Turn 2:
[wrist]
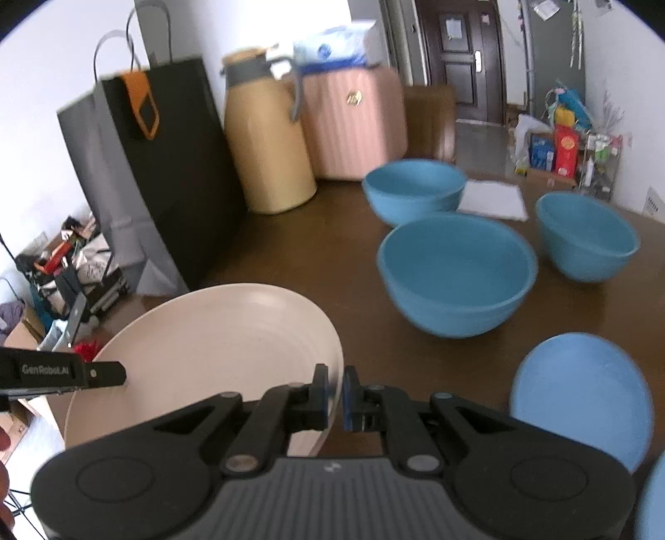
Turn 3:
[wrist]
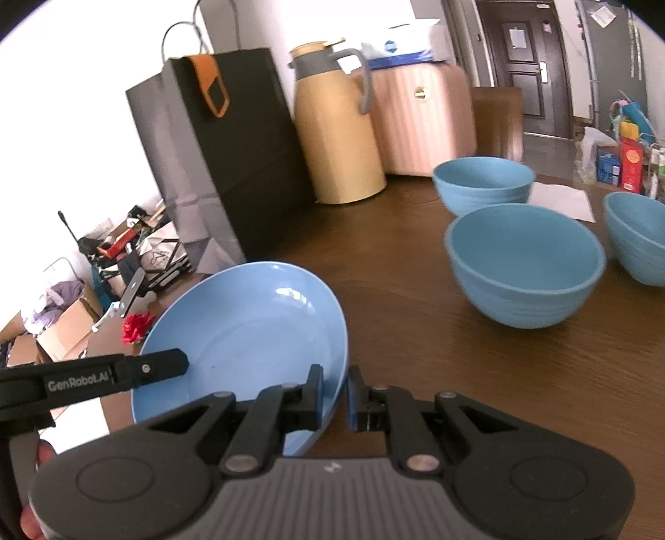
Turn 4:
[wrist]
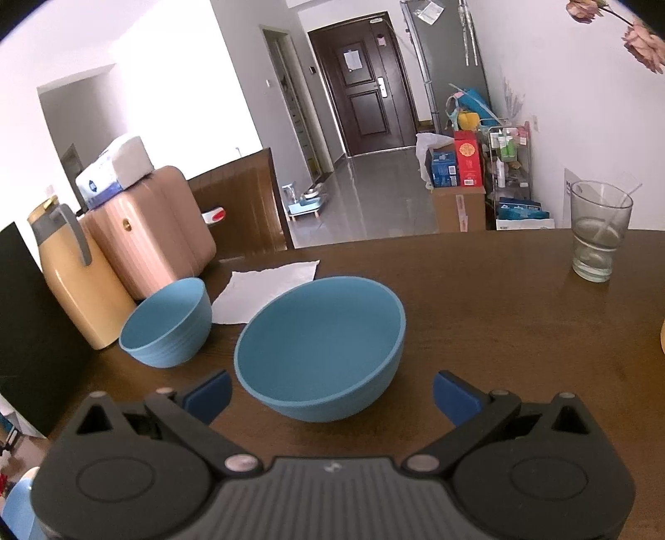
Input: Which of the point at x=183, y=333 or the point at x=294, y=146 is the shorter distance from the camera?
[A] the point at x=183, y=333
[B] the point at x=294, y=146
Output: [A] the point at x=183, y=333
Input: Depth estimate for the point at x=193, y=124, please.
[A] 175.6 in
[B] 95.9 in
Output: [B] 95.9 in
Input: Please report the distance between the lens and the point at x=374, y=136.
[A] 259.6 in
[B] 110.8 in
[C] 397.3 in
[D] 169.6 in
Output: [D] 169.6 in
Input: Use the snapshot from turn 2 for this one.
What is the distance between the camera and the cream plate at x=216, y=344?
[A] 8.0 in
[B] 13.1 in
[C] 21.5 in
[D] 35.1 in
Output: [A] 8.0 in
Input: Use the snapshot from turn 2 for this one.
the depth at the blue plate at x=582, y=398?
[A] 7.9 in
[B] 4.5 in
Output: [A] 7.9 in
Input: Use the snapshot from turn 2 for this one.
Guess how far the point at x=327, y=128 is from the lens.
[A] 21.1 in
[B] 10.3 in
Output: [A] 21.1 in
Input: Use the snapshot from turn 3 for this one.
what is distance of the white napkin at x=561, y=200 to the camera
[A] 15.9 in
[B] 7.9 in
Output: [A] 15.9 in
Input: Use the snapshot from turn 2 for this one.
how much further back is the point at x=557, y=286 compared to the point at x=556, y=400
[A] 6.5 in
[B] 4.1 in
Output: [B] 4.1 in
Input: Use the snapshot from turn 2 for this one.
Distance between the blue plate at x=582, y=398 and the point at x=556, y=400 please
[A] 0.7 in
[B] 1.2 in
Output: [B] 1.2 in
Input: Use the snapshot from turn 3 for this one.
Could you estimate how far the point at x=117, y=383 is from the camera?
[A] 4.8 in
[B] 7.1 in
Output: [A] 4.8 in
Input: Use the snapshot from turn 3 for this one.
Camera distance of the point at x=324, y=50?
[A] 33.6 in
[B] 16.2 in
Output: [B] 16.2 in
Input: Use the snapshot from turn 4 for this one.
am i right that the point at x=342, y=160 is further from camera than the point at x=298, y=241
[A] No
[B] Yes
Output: [B] Yes
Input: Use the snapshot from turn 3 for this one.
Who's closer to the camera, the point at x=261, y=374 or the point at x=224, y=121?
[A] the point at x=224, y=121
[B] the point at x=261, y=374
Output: [B] the point at x=261, y=374
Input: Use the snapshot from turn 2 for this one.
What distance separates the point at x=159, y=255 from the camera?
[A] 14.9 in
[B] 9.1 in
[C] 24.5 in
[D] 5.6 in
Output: [A] 14.9 in
